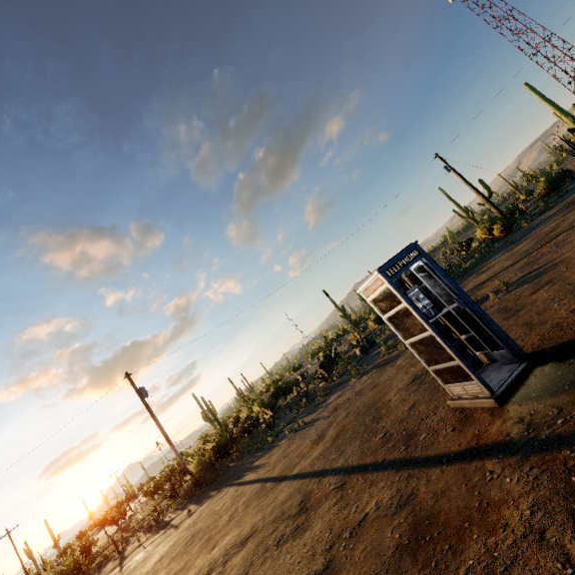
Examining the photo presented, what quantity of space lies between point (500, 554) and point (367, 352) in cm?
1852

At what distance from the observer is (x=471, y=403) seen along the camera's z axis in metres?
5.33

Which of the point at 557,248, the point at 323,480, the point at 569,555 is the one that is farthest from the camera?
the point at 557,248

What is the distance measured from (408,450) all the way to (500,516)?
2.51 m

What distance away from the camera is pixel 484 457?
4.10 m

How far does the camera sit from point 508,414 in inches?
179

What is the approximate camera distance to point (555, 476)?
315cm

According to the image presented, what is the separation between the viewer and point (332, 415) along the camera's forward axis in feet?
39.3

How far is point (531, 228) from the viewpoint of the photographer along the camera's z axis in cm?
1976

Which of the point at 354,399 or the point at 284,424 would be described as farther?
the point at 284,424

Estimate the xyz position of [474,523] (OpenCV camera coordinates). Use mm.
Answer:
(1906, 2419, 3328)

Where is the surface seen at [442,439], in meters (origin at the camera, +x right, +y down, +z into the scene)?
(2.46, 2.43, 5.17)

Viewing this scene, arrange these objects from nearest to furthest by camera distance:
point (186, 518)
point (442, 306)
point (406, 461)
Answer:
point (406, 461) → point (442, 306) → point (186, 518)

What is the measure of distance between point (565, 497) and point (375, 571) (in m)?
2.13

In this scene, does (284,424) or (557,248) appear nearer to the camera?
(557,248)

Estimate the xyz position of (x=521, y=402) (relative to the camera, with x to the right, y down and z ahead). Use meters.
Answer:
(3.27, 1.62, 4.60)

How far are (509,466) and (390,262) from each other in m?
3.16

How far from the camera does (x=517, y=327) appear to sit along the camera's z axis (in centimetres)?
711

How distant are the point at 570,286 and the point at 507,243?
605 inches

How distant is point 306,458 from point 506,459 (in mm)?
6592

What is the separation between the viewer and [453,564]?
10.1ft

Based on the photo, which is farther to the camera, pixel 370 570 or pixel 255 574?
pixel 255 574

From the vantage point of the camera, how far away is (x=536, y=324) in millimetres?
6586
